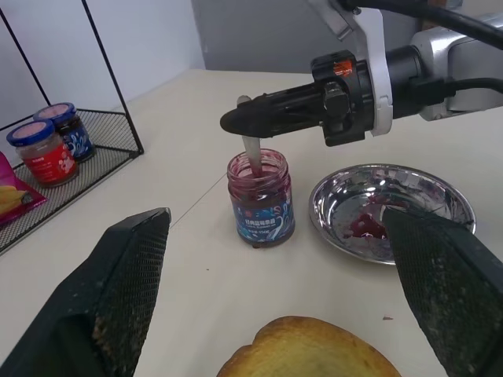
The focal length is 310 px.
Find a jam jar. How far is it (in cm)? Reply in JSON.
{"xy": [261, 198], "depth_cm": 25.2}
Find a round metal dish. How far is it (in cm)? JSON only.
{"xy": [358, 190], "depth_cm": 31.9}
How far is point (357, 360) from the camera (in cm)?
18.1
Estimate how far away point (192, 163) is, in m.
0.440
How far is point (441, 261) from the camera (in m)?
0.071
